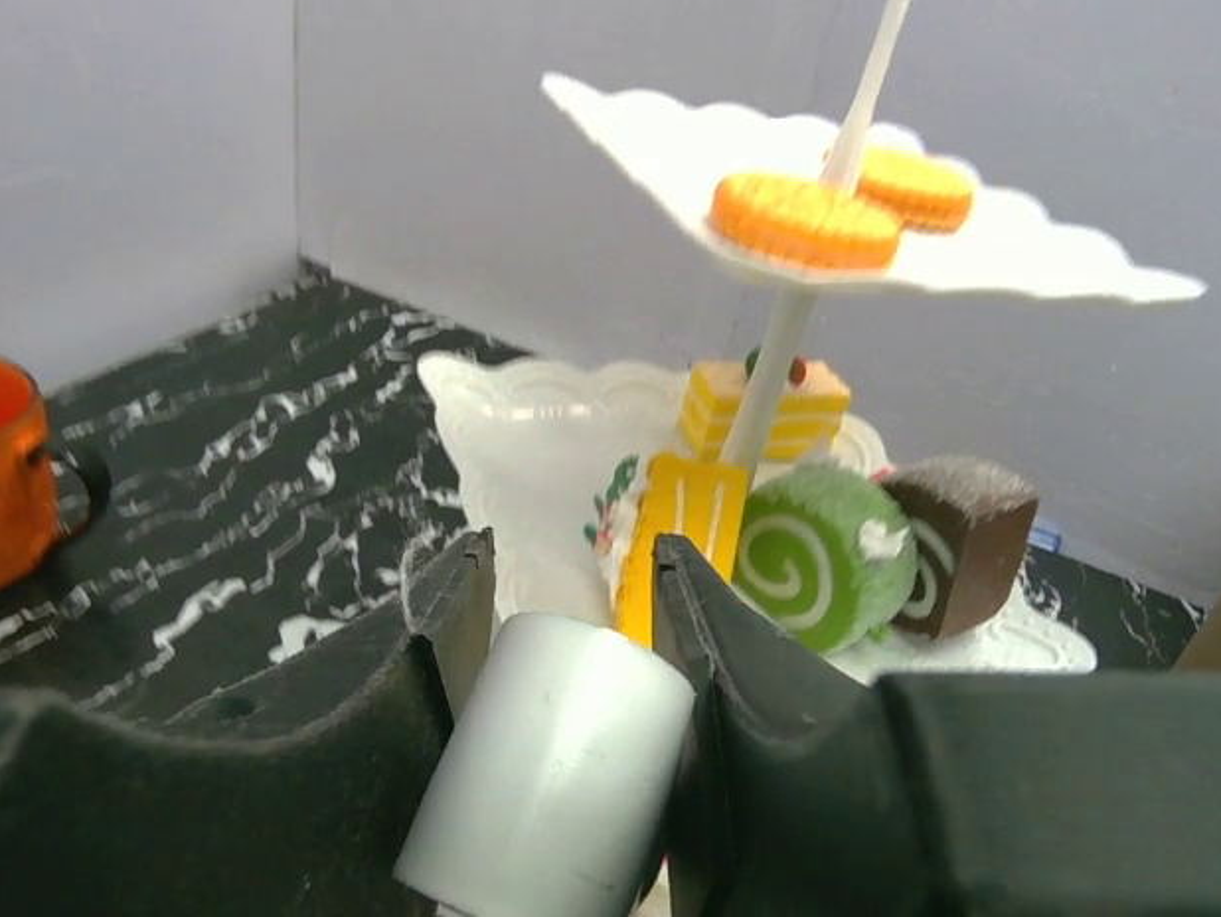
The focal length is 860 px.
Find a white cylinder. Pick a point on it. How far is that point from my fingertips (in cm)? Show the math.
Where the fingertips would meet: pixel (568, 553), depth ≈ 14.9 cm
White cylinder: pixel (528, 846), depth ≈ 8.1 cm
Ahead = object depth − fingertip depth = 8.1 − 14.9 = -6.8 cm
Right of the fingertips ≈ 0.0 cm
Down from the fingertips ≈ 2.0 cm
Total distance = √(ahead² + right² + down²) = √((-6.8)² + 0.0² + 2.0²) = 7.1 cm
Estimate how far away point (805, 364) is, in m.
0.370
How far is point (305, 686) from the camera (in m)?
0.080
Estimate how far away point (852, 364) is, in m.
0.640
